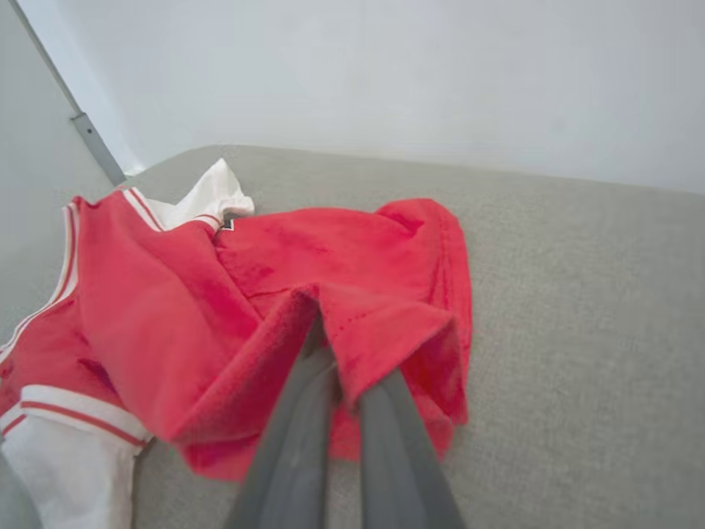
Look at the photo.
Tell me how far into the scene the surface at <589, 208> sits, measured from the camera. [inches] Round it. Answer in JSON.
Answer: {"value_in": 12}
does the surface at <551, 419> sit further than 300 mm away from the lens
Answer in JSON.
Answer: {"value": false}
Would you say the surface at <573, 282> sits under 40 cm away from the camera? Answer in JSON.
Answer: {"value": true}
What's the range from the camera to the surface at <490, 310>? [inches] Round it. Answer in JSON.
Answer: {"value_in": 9}
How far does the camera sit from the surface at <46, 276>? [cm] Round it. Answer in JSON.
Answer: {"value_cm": 38}
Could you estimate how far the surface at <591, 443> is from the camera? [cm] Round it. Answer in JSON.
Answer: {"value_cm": 16}
